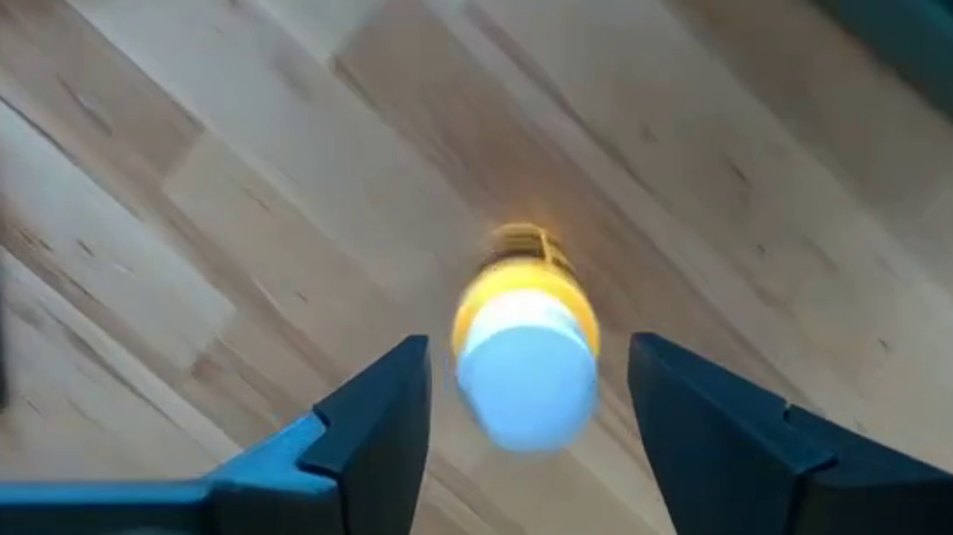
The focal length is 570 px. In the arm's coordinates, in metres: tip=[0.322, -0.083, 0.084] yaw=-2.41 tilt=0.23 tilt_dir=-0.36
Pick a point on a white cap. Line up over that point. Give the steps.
White cap: at (528, 362)
Going straight down, the gripper lands at: (542, 353)
Gap right in the image ≈ -0.002 m
Gap up in the image ≈ -0.001 m
Image right, in the arm's axes = (cos(yaw), sin(yaw)) = (cos(-2.41), sin(-2.41)) = (-0.744, -0.668)
Image up, in the arm's axes = (-sin(yaw), cos(yaw)) = (0.668, -0.744)
Move = gap right × image right + gap up × image up = -0.002 × (-0.744, -0.668) + (-0.001) × (0.668, -0.744) = (0.001, 0.002) m
New position = tip + move = (0.322, -0.083) + (0.001, 0.002) = (0.323, -0.081) m
Distance to move = √(0.001² + 0.002²) = 0.002 m
Lined up already (within 0.02 m)? 0.002 < 0.02, so yes
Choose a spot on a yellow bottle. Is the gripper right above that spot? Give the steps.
Yellow bottle: at (523, 327)
Going straight down, the gripper lands at: (542, 353)
Gap right in the image ≈ -0.003 m
Gap up in the image ≈ 0.005 m
Image right, in the arm's axes = (cos(yaw), sin(yaw)) = (cos(-2.41), sin(-2.41)) = (-0.744, -0.668)
Image up, in the arm's axes = (-sin(yaw), cos(yaw)) = (0.668, -0.744)
Move = gap right × image right + gap up × image up = -0.003 × (-0.744, -0.668) + 0.005 × (0.668, -0.744) = (0.006, -0.002) m
New position = tip + move = (0.322, -0.083) + (0.006, -0.002) = (0.328, -0.085) m
Distance to move = √(0.006² + (-0.002)²) = 0.006 m
Lined up (within 0.02 m)? 0.006 < 0.02, so yes
